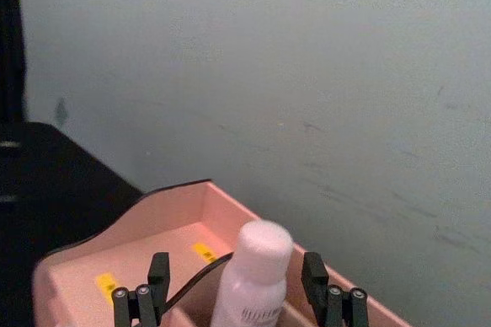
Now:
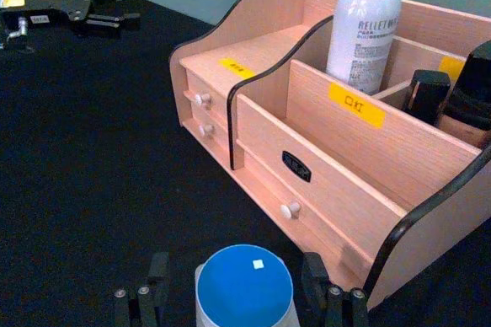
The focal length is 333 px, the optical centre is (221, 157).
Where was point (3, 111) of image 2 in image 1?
out of view
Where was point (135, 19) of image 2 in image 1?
[10, 204]
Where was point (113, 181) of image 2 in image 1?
out of view
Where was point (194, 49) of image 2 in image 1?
[71, 253]
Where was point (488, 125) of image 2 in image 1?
out of view
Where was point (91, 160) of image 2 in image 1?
out of view
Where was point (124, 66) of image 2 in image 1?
out of view
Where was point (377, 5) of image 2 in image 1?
[262, 295]
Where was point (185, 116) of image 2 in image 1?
[47, 326]
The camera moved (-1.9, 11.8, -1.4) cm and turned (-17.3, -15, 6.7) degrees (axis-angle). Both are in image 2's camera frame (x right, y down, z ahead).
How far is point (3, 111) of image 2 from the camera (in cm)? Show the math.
Match in image 1: out of view, so can't triangulate
Estimated depth ≈ 45.3 cm
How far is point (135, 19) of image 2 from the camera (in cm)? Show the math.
Match in image 1: (10, 204)
Lens distortion: small
Corrected for the turn = (10, 204) rotated by (17.3, 15, -6.7) degrees = (118, 120)
Shift in y = 120 − 19 = 101 px
Pixels from centre = 120 − 157 = -37 px
Depth = (focal length × move down − pixels from centre × move ahead) / shift = (333 × 11.8 − (-37) × (-1.4)) / 101 = (3929.4 − 51.8) / 101 = 3877.6 / 101 = 38.4 cm
